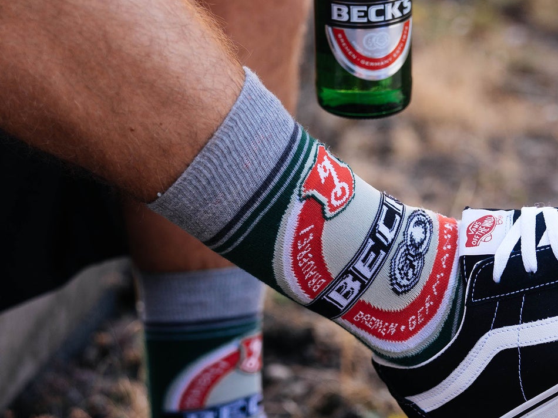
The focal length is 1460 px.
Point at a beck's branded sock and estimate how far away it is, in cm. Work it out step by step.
Pixel: (318, 228)
Opposite edges: (204, 149), (448, 319)
Apparent size = sqrt((448 - 204)^2 + (319 - 149)^2) = 297 px
Actual size ≈ 16.7 cm
Depth = focal length * actual size / apparent size = 1460 * 16.7 / 297 = 82.1 cm
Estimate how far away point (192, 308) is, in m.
0.955
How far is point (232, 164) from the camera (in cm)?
78.4
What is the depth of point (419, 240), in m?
0.853
